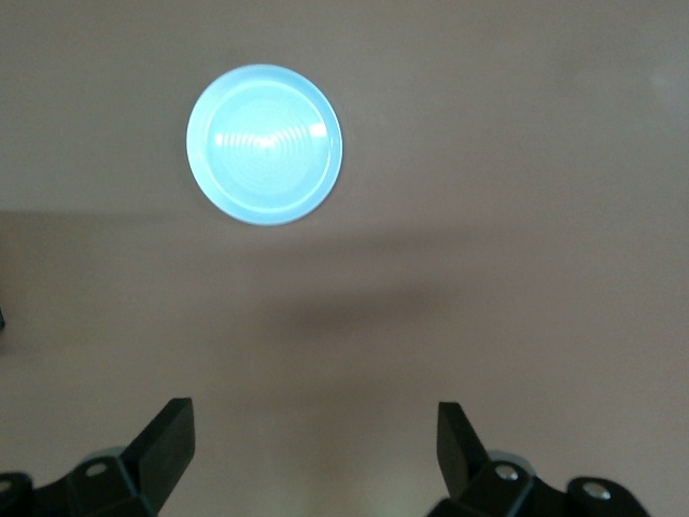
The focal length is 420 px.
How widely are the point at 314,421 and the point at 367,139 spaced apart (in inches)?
15.48

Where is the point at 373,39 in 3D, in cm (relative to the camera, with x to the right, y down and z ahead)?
(3.1, -26.4, 49.5)

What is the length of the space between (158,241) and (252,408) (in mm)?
261

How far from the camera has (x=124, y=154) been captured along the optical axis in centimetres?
50.6

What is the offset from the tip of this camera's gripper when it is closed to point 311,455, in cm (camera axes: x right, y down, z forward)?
(-4.1, 22.3, 43.8)

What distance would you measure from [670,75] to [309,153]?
465 mm

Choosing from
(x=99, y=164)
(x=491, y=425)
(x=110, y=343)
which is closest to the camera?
(x=99, y=164)

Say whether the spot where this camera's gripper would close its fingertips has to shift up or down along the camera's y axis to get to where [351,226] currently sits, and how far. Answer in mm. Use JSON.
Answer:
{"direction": "up", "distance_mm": 103}

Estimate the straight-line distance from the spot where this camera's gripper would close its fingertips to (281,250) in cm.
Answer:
39.0

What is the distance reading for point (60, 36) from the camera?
0.476 meters

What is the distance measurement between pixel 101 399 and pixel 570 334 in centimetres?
65.8

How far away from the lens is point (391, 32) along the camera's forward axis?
19.45 inches

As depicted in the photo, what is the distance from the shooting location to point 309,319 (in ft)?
1.837

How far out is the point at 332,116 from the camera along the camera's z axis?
49.9cm

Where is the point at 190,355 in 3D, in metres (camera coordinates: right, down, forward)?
(-0.213, 0.129, 0.561)

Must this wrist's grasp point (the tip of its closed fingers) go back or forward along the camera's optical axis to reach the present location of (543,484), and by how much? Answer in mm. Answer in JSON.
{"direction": "back", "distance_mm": 57}

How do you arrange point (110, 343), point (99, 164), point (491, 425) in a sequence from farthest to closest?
point (491, 425), point (110, 343), point (99, 164)

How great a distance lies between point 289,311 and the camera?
556 millimetres

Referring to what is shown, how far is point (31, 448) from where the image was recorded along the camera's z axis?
1.890 feet

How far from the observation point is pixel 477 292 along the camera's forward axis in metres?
0.565

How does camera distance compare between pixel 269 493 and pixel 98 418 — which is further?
pixel 269 493

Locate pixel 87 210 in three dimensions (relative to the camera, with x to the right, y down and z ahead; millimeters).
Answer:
(-324, -62, 516)

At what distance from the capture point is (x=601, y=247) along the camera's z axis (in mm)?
562

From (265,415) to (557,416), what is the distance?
1.400ft

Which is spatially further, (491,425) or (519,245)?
(491,425)

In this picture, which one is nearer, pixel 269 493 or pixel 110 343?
pixel 110 343

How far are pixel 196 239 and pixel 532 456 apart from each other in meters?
0.579
